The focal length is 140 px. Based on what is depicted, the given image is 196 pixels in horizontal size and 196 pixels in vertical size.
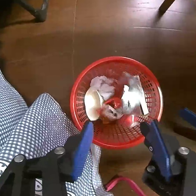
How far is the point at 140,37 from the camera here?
493 millimetres

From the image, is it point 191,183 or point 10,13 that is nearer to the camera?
point 191,183

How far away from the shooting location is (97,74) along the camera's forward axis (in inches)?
14.03

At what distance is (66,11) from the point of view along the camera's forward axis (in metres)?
0.49

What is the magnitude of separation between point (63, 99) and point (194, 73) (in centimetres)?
53.9

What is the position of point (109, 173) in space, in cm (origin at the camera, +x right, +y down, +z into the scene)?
(3.4, 29.1, 49.0)

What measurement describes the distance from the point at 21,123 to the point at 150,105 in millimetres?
287

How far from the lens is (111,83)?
373 mm

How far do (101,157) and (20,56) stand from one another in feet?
1.65

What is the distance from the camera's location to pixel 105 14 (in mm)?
493

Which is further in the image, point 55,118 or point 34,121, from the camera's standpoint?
point 55,118

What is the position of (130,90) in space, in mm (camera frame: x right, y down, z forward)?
(82, -20, 347)

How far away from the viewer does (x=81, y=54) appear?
49.5cm

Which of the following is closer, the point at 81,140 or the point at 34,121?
the point at 81,140

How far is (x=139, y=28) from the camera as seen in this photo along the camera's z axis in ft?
1.62

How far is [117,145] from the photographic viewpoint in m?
0.31

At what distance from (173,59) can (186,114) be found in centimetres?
40.7
